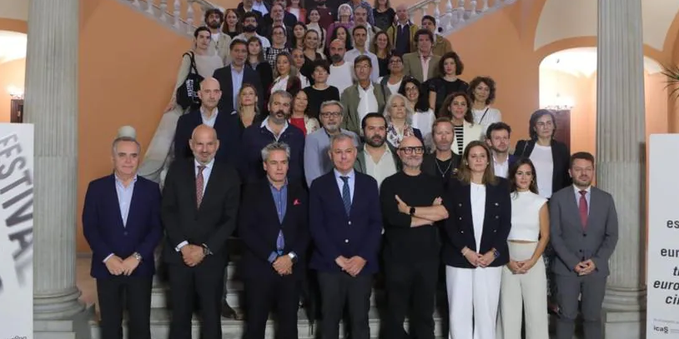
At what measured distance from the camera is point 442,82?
568 centimetres

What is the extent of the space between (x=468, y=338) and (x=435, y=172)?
3.87ft

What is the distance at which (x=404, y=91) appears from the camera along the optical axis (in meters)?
5.27

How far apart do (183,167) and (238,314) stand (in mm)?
1438

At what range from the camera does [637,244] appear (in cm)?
443

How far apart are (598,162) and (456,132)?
3.70ft

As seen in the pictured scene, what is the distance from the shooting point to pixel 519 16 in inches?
350

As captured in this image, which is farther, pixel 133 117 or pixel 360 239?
pixel 133 117

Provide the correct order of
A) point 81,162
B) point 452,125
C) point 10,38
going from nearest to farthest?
1. point 452,125
2. point 81,162
3. point 10,38

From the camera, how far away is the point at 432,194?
373 cm

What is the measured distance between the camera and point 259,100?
17.8ft

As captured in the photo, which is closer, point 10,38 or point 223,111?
point 223,111

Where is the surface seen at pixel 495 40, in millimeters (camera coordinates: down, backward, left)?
(-2000, -8882, -2406)

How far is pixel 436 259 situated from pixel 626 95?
2.09 m

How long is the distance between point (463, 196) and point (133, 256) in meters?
2.15

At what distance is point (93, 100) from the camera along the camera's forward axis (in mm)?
8232

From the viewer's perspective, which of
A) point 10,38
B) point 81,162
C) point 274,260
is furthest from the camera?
point 10,38

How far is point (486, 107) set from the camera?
5109 mm

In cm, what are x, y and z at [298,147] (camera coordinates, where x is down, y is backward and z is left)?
(-18, -448, 33)

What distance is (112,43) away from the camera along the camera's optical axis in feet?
27.0

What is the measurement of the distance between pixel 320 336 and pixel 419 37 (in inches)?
138

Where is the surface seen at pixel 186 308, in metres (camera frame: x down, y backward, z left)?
(0.89, -3.59, 0.98)

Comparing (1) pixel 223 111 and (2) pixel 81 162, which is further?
(2) pixel 81 162
